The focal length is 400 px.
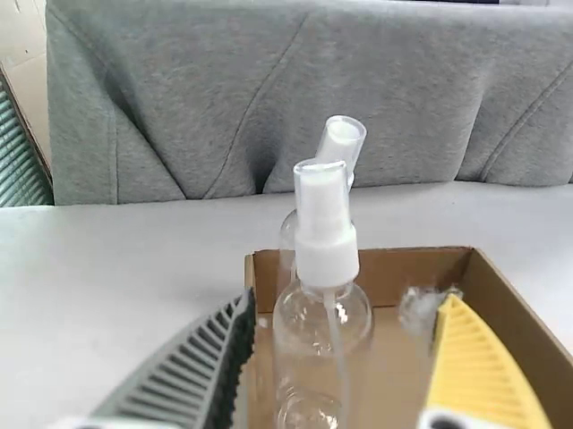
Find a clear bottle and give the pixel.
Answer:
[321, 321]

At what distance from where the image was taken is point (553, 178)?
495 millimetres

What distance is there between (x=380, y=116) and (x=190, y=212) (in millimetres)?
232

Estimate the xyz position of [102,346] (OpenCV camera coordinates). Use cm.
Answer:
(-13.9, 9.8, 30.3)

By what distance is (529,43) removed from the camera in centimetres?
38.4

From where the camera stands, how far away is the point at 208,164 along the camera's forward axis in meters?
0.46

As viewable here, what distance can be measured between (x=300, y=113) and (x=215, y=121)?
90mm

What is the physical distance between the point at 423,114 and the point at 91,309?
0.37m

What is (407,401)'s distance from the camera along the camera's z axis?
24.3cm

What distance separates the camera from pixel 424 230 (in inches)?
16.36

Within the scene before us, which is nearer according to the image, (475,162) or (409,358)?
(409,358)

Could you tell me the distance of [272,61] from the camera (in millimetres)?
380

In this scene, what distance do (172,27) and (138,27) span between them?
0.03 m

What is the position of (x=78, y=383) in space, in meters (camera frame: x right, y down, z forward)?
(-0.143, 0.115, 0.276)

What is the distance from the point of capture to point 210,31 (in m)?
0.36

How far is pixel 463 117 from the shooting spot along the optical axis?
0.44 meters
